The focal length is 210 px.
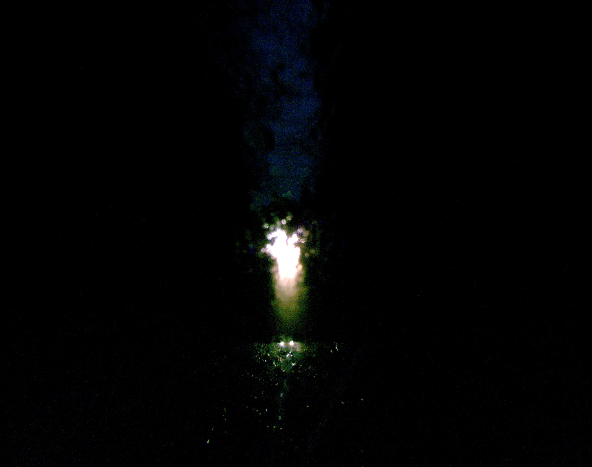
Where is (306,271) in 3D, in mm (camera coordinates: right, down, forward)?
(399, 1553, 9125)

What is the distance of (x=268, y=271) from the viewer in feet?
31.4

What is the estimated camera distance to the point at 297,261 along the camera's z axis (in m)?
12.0

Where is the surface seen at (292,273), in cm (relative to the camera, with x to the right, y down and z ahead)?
(-22, 159, 873)

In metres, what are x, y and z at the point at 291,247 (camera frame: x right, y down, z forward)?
(-0.78, 1.46, 26.86)

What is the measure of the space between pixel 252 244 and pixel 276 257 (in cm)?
278

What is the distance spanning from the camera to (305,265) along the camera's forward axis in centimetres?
1092

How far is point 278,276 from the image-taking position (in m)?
8.29

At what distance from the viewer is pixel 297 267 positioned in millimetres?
10255

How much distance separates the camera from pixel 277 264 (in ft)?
37.9

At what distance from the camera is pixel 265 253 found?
58.3ft

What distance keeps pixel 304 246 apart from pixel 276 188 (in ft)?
34.1

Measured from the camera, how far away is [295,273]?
28.7 feet

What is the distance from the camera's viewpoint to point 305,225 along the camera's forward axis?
245 ft
